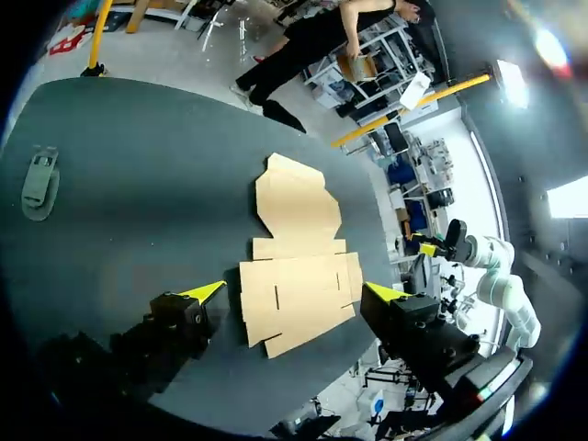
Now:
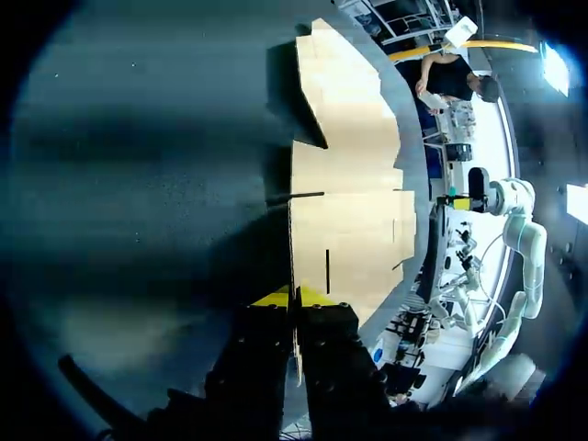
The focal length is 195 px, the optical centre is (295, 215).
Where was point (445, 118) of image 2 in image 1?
[423, 169]
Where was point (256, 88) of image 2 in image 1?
[212, 249]
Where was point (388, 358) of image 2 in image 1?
[394, 407]
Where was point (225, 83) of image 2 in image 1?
[196, 250]
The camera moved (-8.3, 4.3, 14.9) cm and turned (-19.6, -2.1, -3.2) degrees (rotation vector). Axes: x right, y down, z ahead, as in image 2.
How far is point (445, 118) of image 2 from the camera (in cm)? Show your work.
Same point in image 1: (423, 169)
Lens distortion: too large to triangulate
Estimated depth: about 280.9 cm
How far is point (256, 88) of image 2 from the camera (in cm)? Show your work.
Same point in image 1: (212, 249)
Lens distortion: too large to triangulate
Estimated depth: about 11.6 cm
